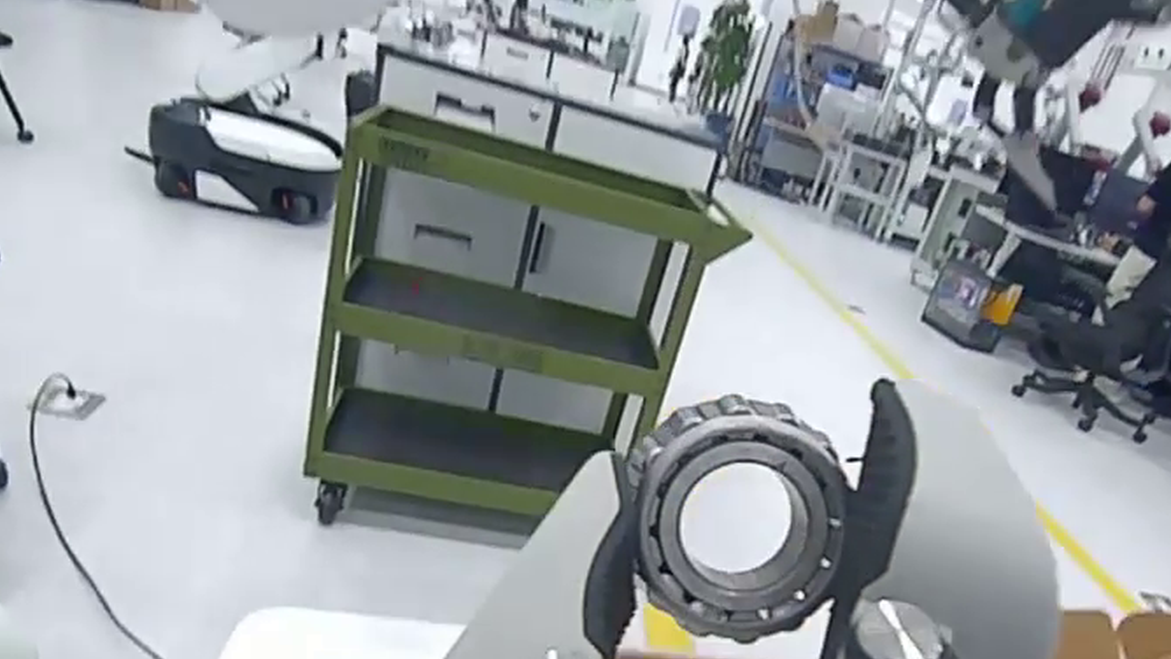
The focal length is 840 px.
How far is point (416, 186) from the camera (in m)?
1.641
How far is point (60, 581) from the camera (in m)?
1.289
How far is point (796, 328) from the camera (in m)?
3.585
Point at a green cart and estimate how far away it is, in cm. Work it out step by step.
Location: (498, 339)
Edge pixels: (324, 309), (673, 368)
Size in the image = sqrt((673 - 324)^2 + (368 - 309)^2) = 354 px
Actual size: about 61.4 cm
Depth = focal length * actual size / size in the image = 840 * 61.4 / 354 = 145.7 cm
